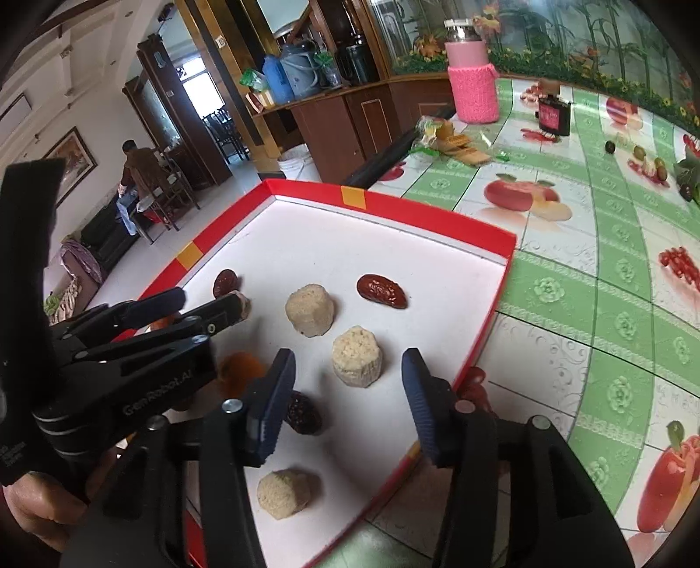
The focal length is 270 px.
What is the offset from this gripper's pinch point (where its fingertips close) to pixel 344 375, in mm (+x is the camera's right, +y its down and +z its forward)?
(-2, 5, -4)

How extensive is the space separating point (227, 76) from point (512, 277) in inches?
87.10

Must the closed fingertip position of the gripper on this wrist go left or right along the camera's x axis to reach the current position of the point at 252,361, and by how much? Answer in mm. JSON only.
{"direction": "left", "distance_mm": 54}

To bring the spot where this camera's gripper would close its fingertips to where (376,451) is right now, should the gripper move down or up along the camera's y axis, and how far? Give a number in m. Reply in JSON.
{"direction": "down", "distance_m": 0.043}

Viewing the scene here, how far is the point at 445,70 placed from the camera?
0.874 meters

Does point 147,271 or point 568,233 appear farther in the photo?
point 147,271

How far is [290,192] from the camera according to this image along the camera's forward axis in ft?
0.884

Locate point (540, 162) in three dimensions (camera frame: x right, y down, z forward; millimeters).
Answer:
(227, -148, 231)

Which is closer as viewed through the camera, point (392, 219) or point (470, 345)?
point (470, 345)

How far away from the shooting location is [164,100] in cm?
213.3

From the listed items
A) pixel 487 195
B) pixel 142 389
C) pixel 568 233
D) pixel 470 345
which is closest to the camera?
pixel 142 389

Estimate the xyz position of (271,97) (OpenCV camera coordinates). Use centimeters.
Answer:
(-49.4, -123.8, 137.7)

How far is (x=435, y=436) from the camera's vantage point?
6.7 cm

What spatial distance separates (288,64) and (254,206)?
1.374 m

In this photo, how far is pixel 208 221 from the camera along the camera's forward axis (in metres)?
2.351

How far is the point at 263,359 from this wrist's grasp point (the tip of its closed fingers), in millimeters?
64

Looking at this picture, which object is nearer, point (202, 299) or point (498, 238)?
point (498, 238)

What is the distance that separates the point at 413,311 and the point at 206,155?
3703 mm

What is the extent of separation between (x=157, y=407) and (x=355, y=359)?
0.088 metres

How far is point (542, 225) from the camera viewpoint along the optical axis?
0.175 meters

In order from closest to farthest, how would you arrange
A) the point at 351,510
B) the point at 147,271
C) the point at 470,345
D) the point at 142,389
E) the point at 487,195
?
the point at 142,389 → the point at 351,510 → the point at 470,345 → the point at 487,195 → the point at 147,271

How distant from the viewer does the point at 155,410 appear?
2.81 inches

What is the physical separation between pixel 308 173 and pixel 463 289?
1802mm

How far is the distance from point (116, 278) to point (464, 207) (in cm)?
386.9

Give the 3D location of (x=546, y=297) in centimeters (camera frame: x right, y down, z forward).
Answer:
(12.9, 0.6, 13.9)

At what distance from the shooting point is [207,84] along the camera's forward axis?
9.617 ft

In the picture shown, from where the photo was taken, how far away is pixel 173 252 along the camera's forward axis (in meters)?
2.224
